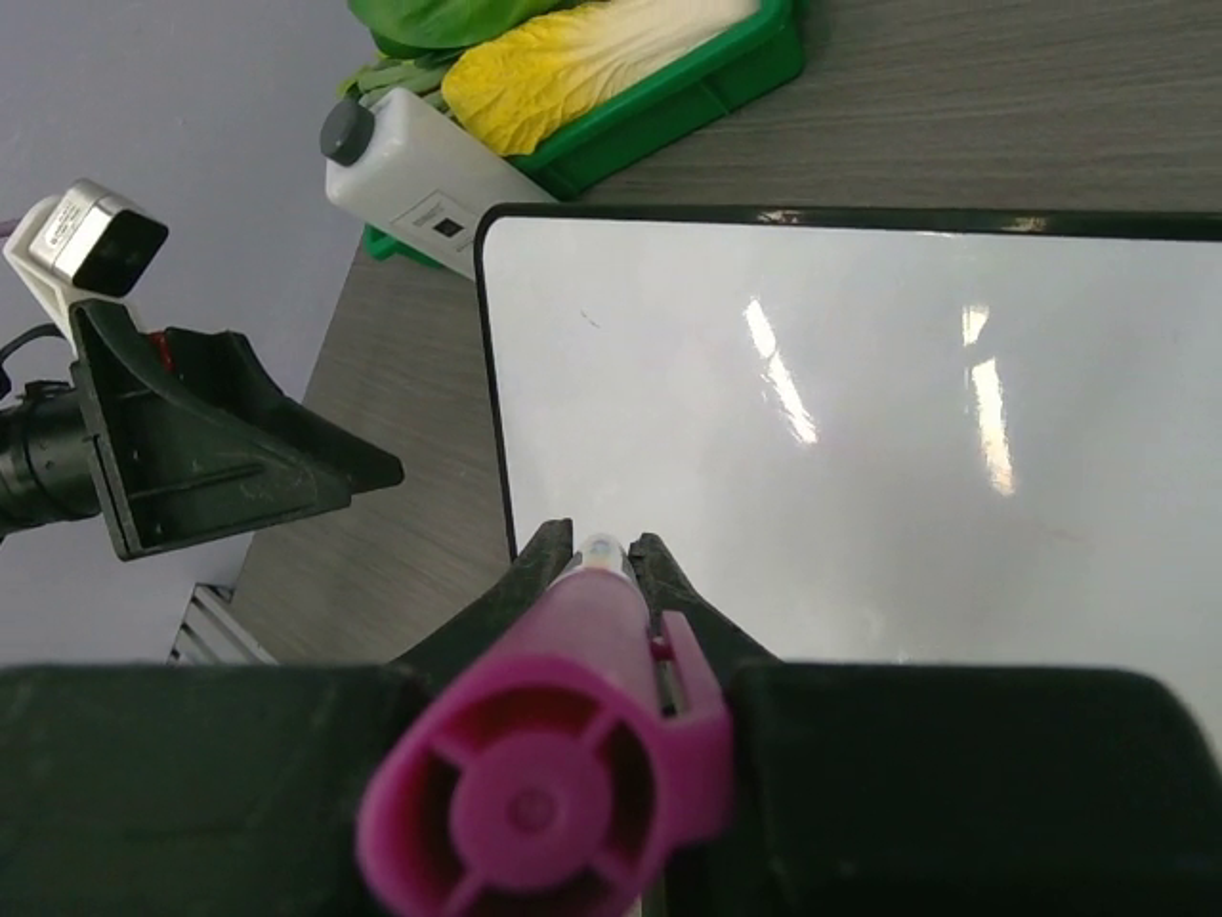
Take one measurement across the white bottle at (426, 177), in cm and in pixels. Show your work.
True size ≈ 7.8 cm
Edges: (388, 232), (461, 130)
Apparent size = √((461 − 388)² + (232 − 130)²) = 125 px
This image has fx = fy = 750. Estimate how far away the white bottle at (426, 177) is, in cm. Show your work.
Distance from the camera = focal length × true size / apparent size = 750 × 7.8 / 125 = 46.8 cm
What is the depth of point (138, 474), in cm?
29.2
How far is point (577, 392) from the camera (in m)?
0.307
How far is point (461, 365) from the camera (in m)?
0.589
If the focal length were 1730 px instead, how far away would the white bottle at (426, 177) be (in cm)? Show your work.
Distance from the camera = focal length × true size / apparent size = 1730 × 7.8 / 125 = 108.0 cm
